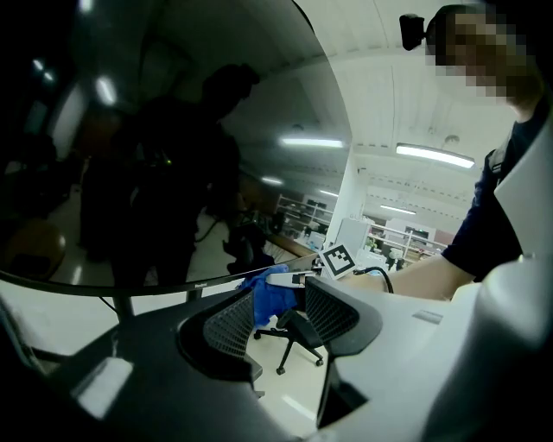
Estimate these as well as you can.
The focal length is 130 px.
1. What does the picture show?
A gripper holds a blue cloth near a large, dark, glossy screen, with a person standing at the right in a bright indoor room.
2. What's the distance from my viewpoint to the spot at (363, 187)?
The camera is 2.90 m from the spot at (363, 187).
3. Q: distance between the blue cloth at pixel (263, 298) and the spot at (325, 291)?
Roughly 0.23 m.
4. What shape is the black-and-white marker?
The marker is square.
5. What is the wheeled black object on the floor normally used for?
Sitting on
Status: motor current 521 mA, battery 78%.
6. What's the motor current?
The motor current is 521 mA.
